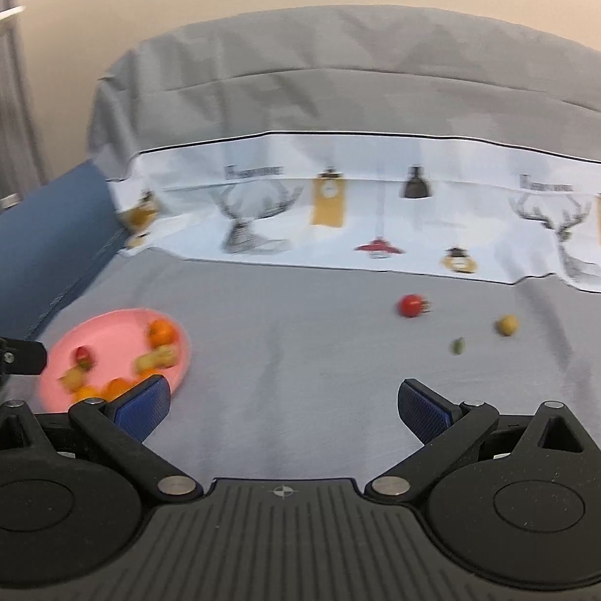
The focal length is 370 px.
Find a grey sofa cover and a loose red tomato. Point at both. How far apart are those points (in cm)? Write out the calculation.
Grey sofa cover: pixel (313, 358), depth ≈ 42.5 cm
Loose red tomato: pixel (410, 305), depth ≈ 46.2 cm
Offset across the image ≈ 14.6 cm
Depth offset = 46.2 - 42.5 = 3.7 cm
Straight-line distance = √(offset across the image² + depth offset²) = √(14.6² + 3.7²) = 15.1 cm
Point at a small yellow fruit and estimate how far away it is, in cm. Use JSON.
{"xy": [507, 324], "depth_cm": 41.7}
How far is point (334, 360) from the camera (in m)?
0.421
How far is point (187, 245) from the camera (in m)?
0.657
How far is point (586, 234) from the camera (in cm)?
53.3
